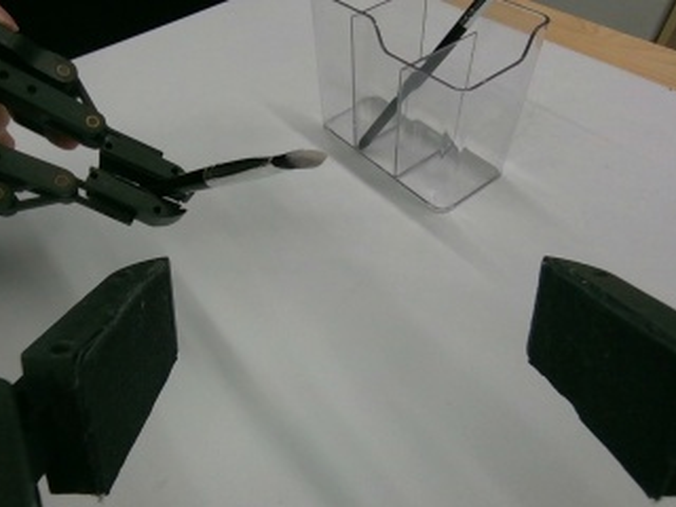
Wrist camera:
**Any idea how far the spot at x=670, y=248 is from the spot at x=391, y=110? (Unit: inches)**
~6.8 in

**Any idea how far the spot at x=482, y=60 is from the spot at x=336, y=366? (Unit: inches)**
~7.6 in

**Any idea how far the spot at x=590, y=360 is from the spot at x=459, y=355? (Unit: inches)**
~6.0 in

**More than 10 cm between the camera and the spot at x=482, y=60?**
Yep

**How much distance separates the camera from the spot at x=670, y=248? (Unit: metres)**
~0.265 m

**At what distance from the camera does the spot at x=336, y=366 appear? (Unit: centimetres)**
~22.9 cm

